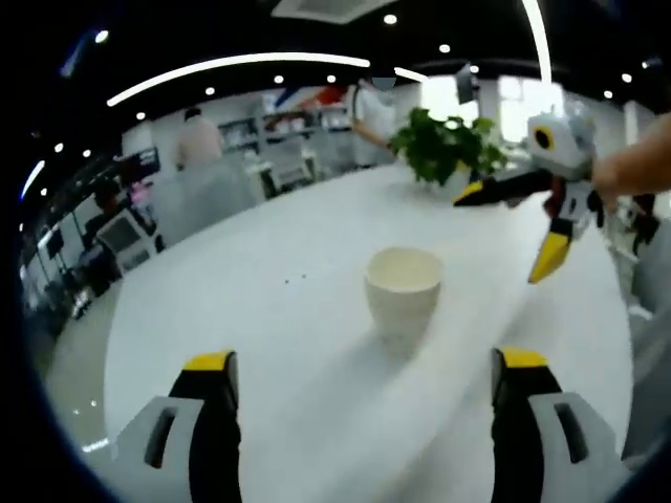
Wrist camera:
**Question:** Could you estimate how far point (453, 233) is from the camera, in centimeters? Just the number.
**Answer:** 48.0

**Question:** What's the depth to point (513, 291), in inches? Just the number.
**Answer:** 11.7

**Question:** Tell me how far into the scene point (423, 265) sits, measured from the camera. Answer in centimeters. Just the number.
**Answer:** 19.5

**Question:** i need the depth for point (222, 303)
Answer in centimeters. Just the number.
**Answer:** 35.0

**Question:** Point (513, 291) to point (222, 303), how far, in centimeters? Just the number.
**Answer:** 50.4

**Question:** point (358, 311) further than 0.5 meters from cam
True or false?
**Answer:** False

